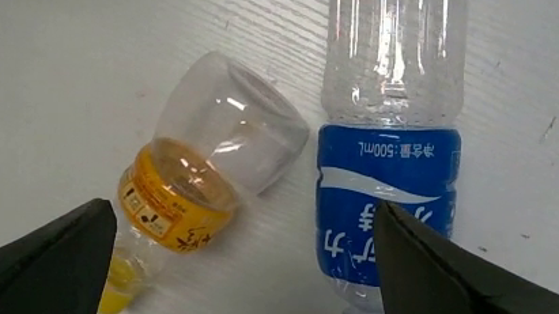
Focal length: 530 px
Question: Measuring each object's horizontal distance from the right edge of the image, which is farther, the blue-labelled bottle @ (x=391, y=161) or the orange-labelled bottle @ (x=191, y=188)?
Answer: the orange-labelled bottle

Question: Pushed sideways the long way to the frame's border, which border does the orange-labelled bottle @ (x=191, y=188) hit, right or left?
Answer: right

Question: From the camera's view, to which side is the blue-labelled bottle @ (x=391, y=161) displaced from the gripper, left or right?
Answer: right

